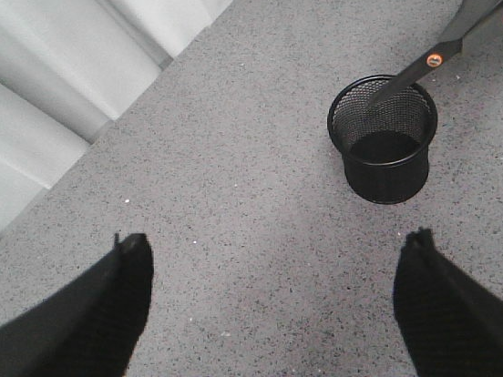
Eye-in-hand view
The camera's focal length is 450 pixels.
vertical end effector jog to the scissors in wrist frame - up 4.4 cm
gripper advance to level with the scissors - 20.6 cm
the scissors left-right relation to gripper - right
